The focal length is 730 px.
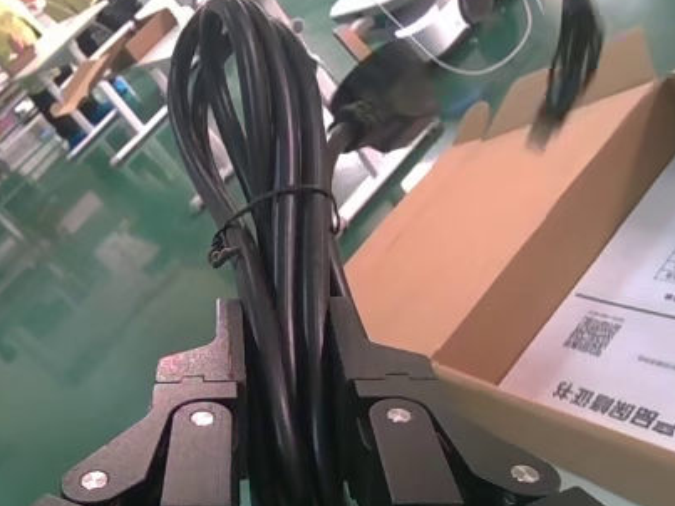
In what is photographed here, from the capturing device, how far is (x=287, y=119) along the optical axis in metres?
0.152

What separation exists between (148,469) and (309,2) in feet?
11.581

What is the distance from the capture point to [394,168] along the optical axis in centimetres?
211.6

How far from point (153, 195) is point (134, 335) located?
3.189 ft

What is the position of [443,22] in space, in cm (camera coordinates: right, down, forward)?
(30.7, -69.2, 233.7)

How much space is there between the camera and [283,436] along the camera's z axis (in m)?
0.135

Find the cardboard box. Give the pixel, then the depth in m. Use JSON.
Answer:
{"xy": [568, 243], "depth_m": 0.434}

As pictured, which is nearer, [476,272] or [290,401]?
[290,401]

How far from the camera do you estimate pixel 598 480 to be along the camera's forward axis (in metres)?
0.332

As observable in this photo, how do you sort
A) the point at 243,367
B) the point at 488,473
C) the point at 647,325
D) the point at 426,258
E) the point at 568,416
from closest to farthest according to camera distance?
the point at 488,473 → the point at 243,367 → the point at 568,416 → the point at 647,325 → the point at 426,258

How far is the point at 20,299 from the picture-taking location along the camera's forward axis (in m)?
3.311

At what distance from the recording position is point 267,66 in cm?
15.6

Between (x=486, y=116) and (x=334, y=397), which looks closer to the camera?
(x=334, y=397)

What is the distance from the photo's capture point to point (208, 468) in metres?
0.104

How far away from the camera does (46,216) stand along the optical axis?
3.938 meters

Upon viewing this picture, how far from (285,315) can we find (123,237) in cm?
311.1

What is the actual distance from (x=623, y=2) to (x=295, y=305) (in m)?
2.212

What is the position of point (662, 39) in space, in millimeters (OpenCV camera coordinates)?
(762, -502, 1898)

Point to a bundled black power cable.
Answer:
(257, 124)
